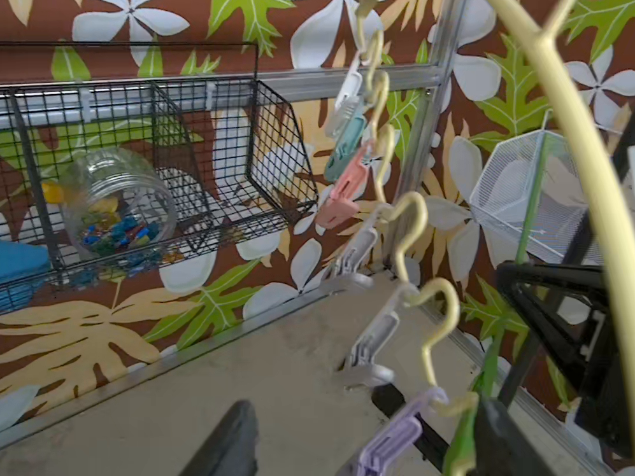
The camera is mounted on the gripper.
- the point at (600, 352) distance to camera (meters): 0.22
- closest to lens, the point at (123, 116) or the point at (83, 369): point at (123, 116)
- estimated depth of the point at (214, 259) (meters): 0.66
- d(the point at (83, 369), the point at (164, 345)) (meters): 0.10
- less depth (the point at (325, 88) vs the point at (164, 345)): point at (325, 88)
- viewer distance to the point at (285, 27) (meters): 0.51
